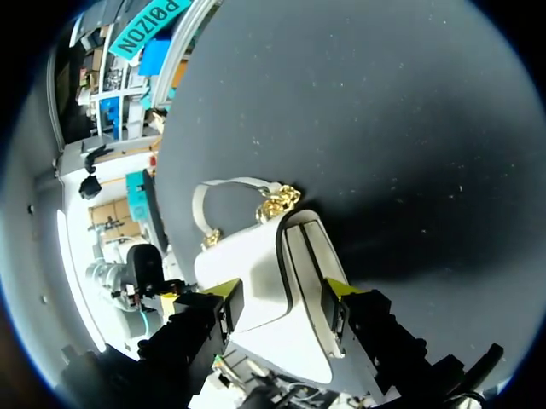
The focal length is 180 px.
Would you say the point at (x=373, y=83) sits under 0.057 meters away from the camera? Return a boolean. False
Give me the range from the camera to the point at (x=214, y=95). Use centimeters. 19.5 centimeters.
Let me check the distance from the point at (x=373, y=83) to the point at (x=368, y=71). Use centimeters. 1.0 centimeters.
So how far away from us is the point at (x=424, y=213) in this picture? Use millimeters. 81 millimeters.
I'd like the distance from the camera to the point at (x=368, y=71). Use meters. 0.079 meters.
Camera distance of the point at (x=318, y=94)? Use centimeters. 10.8 centimeters.
